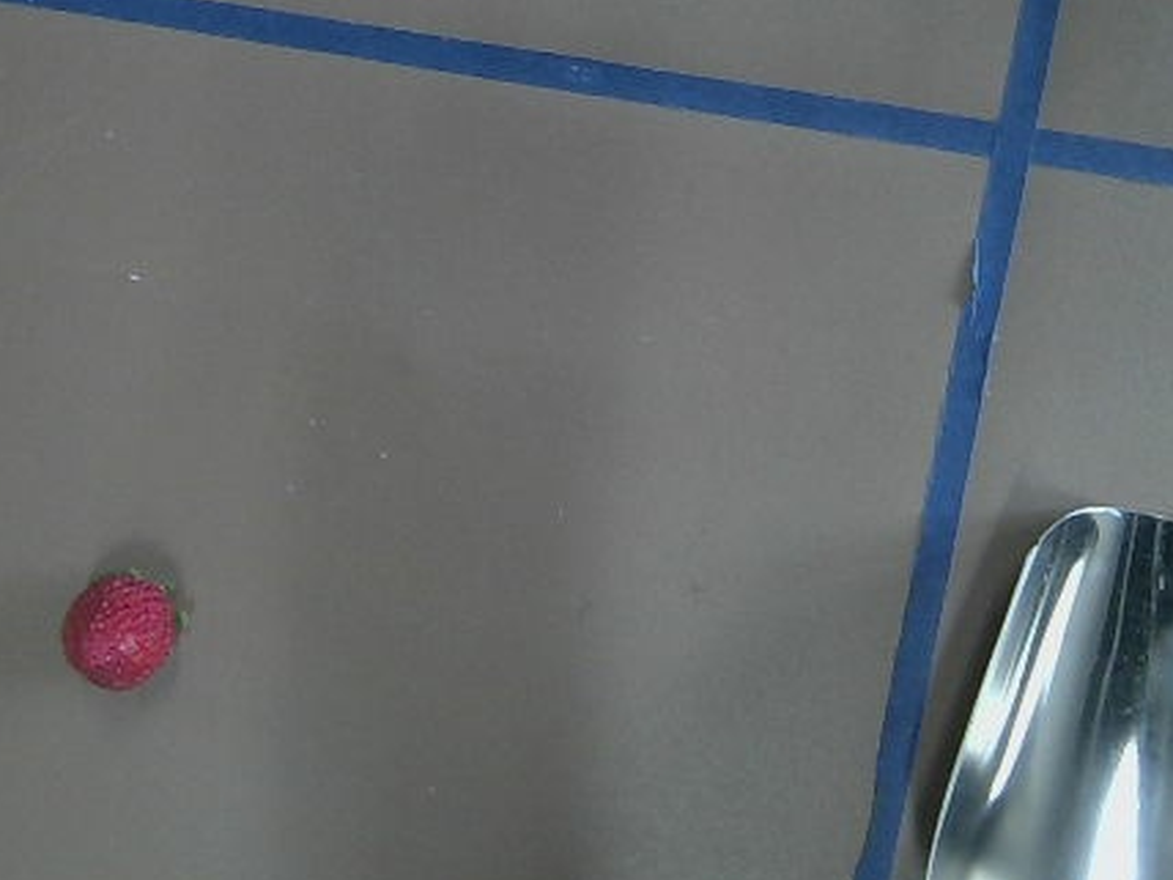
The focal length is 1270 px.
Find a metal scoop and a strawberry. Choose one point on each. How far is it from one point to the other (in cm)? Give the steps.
Metal scoop: at (1125, 856), depth: about 32.8 cm
Strawberry: at (121, 623), depth: about 35.4 cm
Offset across the image: about 27.4 cm
Depth offset = 35.4 - 32.8 = 2.6 cm
Total distance = sqrt(offset across the image^2 + depth offset^2) = sqrt(27.4^2 + 2.6^2) = 27.5 cm
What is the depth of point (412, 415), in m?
0.367
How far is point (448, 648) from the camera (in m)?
0.366
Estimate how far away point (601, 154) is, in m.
0.359
